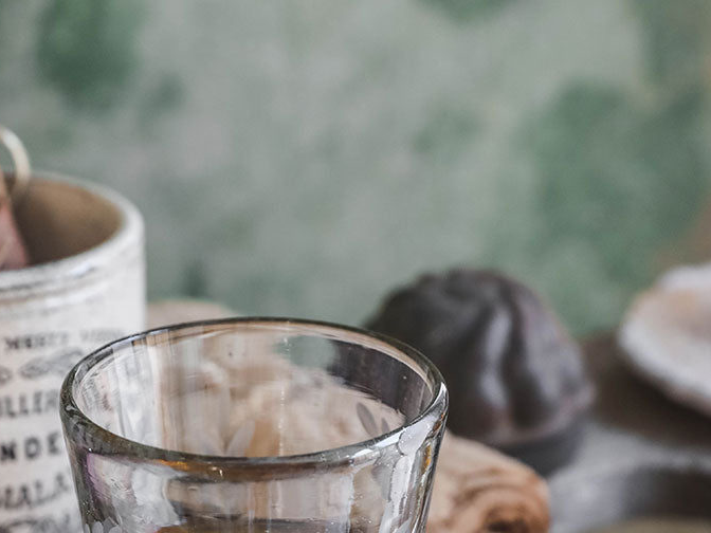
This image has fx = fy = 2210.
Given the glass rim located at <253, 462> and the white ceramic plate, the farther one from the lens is the white ceramic plate.
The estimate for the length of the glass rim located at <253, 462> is 0.079 meters.
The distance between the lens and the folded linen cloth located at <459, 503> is 0.607 meters.
